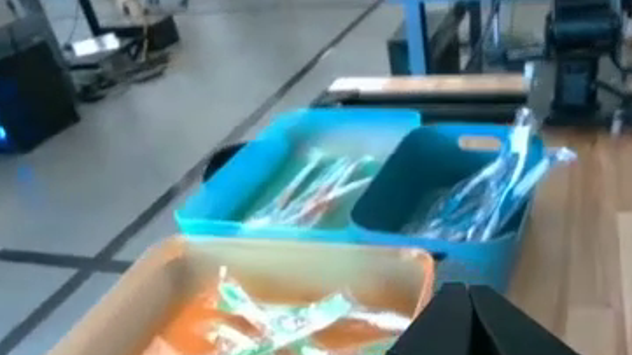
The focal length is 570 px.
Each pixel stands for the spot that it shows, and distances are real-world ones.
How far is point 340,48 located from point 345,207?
369.1 cm

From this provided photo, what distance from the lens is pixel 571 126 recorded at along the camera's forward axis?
715mm

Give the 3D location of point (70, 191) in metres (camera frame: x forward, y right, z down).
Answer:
(2.939, -1.150, 0.076)

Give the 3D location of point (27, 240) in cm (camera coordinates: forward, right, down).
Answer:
(256.8, -118.3, 27.0)

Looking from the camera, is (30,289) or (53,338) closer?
(53,338)

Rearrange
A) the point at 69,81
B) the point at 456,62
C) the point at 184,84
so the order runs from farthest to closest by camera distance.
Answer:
1. the point at 184,84
2. the point at 69,81
3. the point at 456,62

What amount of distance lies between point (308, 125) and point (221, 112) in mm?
2820

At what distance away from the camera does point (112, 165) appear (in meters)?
3.111

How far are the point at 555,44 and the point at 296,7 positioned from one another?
16.124 ft

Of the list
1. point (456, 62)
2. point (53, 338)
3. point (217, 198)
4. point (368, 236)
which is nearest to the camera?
point (368, 236)

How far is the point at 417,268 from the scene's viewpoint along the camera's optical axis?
1.447 ft

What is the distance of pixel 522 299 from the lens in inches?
18.13

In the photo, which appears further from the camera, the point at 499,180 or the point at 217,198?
the point at 217,198

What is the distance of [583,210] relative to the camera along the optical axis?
552 mm

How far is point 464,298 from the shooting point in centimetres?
9.3

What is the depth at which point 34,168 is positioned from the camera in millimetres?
3270

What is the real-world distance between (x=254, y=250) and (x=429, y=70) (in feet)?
5.039

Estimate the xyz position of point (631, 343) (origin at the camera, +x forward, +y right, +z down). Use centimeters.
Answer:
(39.2, 24.0, 12.6)

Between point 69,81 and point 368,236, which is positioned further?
point 69,81

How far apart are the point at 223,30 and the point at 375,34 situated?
1.535 m

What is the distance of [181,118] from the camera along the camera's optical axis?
3568mm

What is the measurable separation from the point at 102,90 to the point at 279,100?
56.98 inches

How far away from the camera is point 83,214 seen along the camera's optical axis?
268.7 cm
